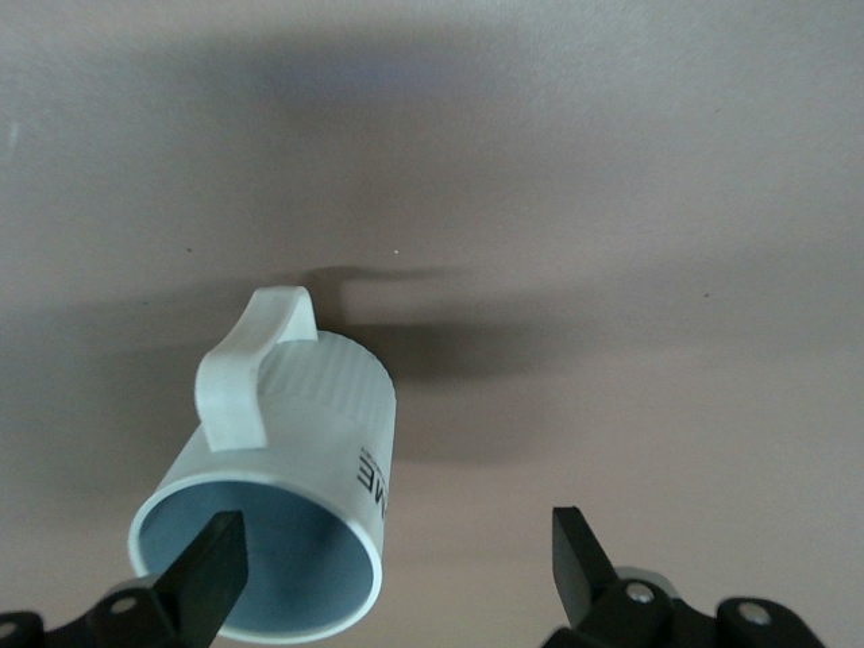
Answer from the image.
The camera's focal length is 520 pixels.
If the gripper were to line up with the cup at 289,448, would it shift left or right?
Left, I think.
